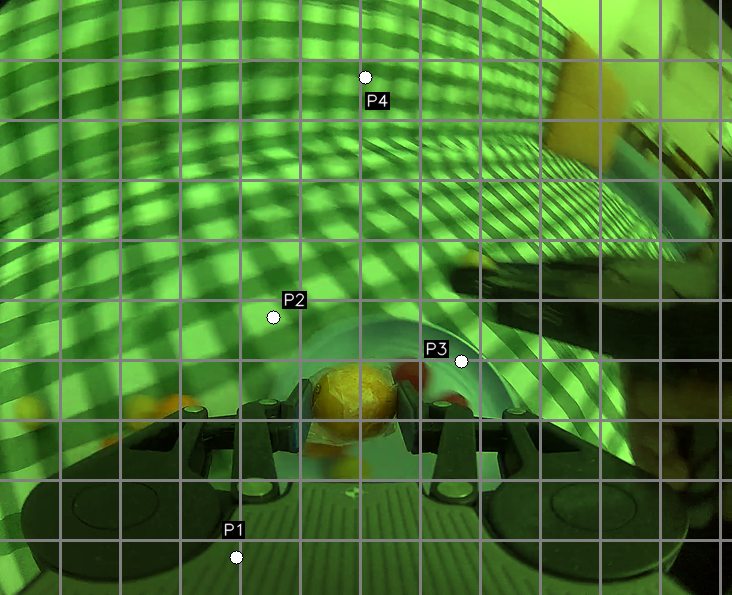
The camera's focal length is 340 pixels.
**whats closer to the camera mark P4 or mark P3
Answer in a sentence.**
Mark P3 is nearer.

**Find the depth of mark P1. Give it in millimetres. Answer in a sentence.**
I'd say 40 millimetres.

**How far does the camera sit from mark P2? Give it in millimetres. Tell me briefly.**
Approximately 277 millimetres.

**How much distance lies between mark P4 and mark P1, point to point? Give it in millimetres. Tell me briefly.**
roughly 558 millimetres

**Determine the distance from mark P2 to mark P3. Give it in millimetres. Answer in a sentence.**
That's roughly 163 millimetres.

